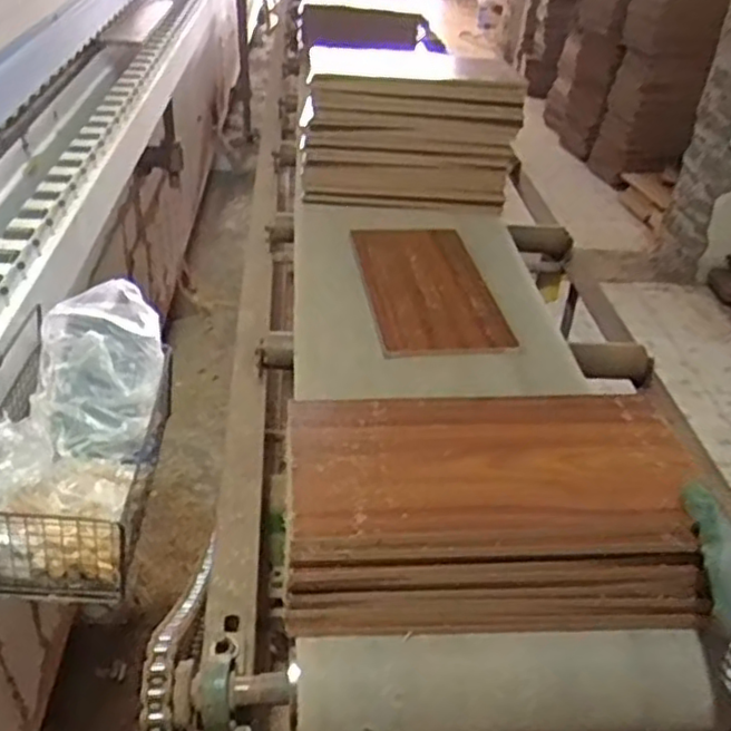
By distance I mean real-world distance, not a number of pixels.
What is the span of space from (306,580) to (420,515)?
0.111 metres

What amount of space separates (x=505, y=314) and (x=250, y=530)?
1.801ft

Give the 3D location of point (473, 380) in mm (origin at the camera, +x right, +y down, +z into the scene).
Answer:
(149, 21, 1044)

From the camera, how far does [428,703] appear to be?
643 mm

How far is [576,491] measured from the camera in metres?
0.691

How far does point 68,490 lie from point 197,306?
1.913 m

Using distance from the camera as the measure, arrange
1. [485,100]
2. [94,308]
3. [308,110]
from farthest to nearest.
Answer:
[308,110], [485,100], [94,308]

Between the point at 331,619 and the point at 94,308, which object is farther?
the point at 94,308

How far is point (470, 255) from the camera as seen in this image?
1.350 metres

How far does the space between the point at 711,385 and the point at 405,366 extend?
1.984 metres

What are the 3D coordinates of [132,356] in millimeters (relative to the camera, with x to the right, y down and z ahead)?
(-233, -9, 751)

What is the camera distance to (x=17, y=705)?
3.437 feet

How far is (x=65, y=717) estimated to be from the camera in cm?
128.8

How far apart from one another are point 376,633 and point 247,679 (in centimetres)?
12.6

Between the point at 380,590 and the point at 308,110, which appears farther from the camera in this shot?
the point at 308,110

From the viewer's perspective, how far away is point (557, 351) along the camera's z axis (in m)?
1.109

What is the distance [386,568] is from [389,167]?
3.310 feet

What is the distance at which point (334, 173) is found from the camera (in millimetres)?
1500

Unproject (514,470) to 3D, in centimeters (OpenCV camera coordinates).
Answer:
(14.2, 10.0, 71.7)

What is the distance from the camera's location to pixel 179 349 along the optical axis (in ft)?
7.805

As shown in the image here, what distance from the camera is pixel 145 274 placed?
1.911m

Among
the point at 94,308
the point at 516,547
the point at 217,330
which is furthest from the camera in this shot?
the point at 217,330

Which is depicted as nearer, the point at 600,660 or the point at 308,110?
the point at 600,660
